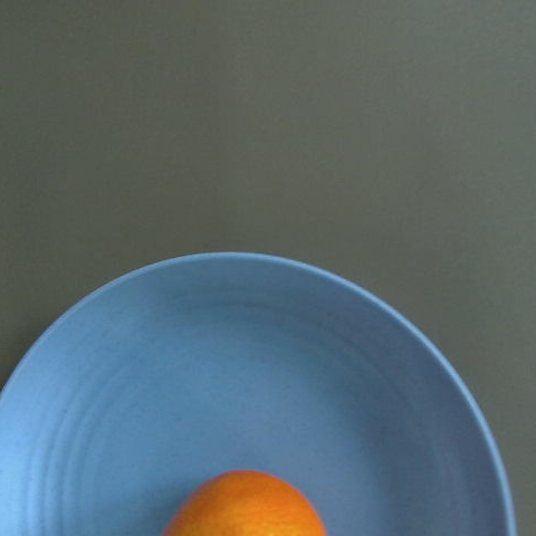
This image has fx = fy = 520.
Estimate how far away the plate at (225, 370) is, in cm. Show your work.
True size ≈ 20.4 cm
Edge pixels: (1, 394), (470, 394)
Size in pixels = 470 - 1 = 469 px
Distance from the camera = focal length · true size / size in pixels = 520 · 20.4 / 469 = 22.6 cm
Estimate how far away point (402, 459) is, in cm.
22.5
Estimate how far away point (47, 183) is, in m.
0.280
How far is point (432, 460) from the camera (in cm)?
21.8
